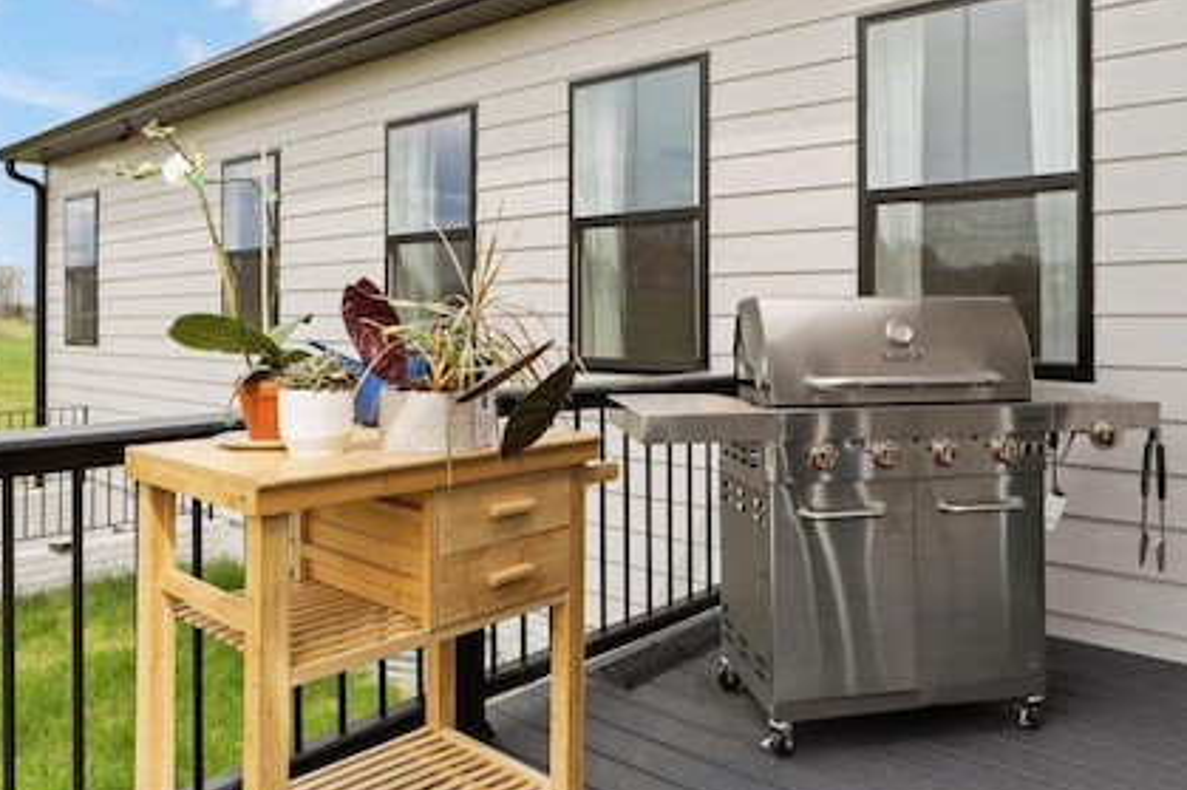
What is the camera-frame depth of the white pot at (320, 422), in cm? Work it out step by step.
Edge pixels: (279, 423), (354, 423)
Physical size parallel to the image plane ≈ 13.4 cm
Size in pixels = 354 − 279 = 75 px
Focal length ≈ 940 px
Distance from the camera = focal length × physical size ÷ size in pixels = 940 × 13.4 ÷ 75 = 167.9 cm
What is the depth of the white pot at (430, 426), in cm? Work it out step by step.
Edge pixels: (378, 422), (497, 422)
Physical size parallel to the image plane ≈ 21.5 cm
Size in pixels = 497 − 378 = 119 px
Distance from the camera = focal length × physical size ÷ size in pixels = 940 × 21.5 ÷ 119 = 169.8 cm
